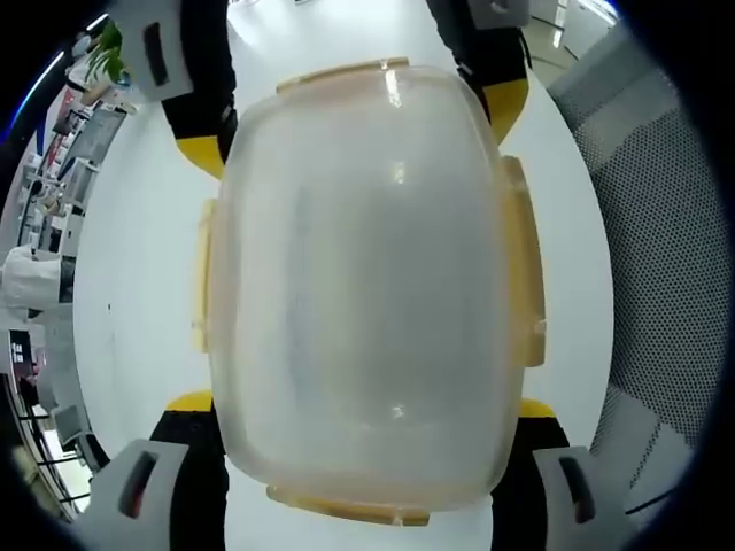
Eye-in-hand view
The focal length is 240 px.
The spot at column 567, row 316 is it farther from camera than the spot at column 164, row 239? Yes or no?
No.
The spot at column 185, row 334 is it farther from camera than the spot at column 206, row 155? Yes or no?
Yes.
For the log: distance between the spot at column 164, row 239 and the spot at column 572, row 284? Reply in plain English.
Just about 0.357 m.
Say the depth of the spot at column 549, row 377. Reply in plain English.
Maybe 0.110 m.
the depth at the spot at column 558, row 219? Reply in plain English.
0.118 m.
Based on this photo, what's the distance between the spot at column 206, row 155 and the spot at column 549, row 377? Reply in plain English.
Estimated: 0.215 m.
